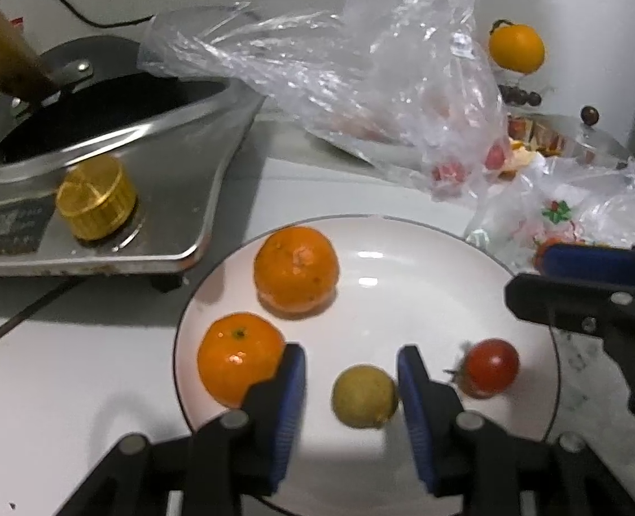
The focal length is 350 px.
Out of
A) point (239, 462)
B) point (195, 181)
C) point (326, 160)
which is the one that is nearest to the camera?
point (239, 462)

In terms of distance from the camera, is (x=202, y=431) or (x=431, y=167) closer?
(x=202, y=431)

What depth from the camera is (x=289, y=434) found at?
0.090 meters

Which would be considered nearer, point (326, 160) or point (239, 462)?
point (239, 462)

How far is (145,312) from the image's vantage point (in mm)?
195

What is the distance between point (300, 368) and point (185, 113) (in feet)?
0.691

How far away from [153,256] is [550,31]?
79.8 cm

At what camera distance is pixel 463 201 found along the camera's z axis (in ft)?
0.984

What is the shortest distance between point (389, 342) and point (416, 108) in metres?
0.225

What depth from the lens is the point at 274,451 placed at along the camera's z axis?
0.073m

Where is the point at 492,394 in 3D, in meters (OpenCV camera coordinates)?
(0.080, 0.063, 0.137)

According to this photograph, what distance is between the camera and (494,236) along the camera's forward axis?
0.221 m

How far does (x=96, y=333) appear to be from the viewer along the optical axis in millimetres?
179

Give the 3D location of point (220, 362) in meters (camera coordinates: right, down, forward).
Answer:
(-0.037, 0.039, 0.124)

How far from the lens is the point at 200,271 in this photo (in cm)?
22.7

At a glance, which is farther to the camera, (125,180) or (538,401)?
(125,180)

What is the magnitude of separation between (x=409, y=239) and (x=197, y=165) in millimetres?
132

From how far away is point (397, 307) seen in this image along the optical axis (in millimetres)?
189

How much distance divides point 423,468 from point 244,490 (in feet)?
0.145

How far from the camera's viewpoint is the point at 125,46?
29.0 cm

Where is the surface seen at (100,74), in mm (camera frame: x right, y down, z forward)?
(-221, -183, 260)

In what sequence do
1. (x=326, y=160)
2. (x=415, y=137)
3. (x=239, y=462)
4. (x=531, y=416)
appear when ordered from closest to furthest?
(x=239, y=462), (x=531, y=416), (x=415, y=137), (x=326, y=160)

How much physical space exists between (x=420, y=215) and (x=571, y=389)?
0.188 metres
